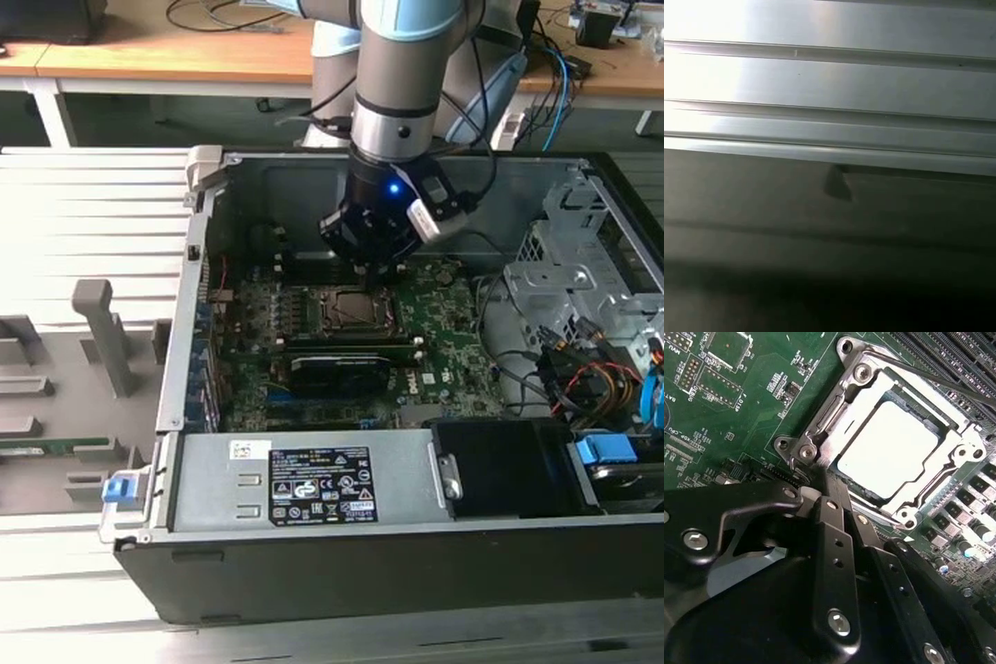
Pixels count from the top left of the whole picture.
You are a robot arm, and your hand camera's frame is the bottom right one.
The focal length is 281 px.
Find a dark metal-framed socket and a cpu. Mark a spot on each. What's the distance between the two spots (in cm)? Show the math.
Dark metal-framed socket: pixel (816, 428), depth: about 14.2 cm
Cpu: pixel (886, 449), depth: about 14.7 cm
Gap in the image plane: about 3.8 cm
Depth gap = 14.7 - 14.2 = 0.5 cm
Total distance = sqrt(gap in the image plane^2 + depth gap^2) = sqrt(3.8^2 + 0.5^2) = 3.8 cm
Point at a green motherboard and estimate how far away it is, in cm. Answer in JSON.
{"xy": [746, 416], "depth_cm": 14.4}
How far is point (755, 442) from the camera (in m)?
0.151
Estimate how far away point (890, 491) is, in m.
0.160
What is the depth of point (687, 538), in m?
0.069
